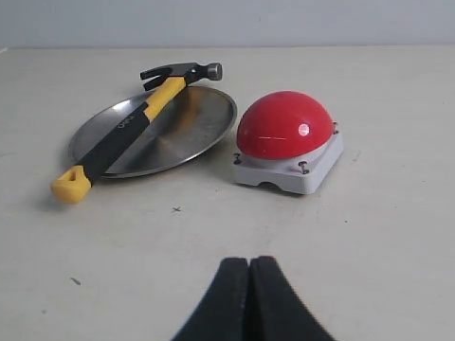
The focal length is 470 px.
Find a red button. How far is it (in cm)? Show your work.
Pixel: (284, 125)
Endpoints: (239, 125), (333, 125)
Span in pixels = 333 - 239 = 94 px
True span ≈ 8.8 cm
Depth = focal length · true span / span in pixels = 470 · 8.8 / 94 = 44.0 cm
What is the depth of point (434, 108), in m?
0.511
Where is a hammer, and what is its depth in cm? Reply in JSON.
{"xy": [71, 187], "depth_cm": 45.0}
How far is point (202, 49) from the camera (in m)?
0.797
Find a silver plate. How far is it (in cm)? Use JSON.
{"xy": [195, 120], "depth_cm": 58.5}
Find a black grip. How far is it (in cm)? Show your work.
Pixel: (122, 136)
Endpoints: (108, 132), (125, 150)
Span in pixels = √((125 - 108)² + (150 - 132)²) = 25 px
True span ≈ 2.6 cm
Depth = focal length · true span / span in pixels = 470 · 2.6 / 25 = 48.9 cm
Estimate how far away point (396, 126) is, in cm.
49.4
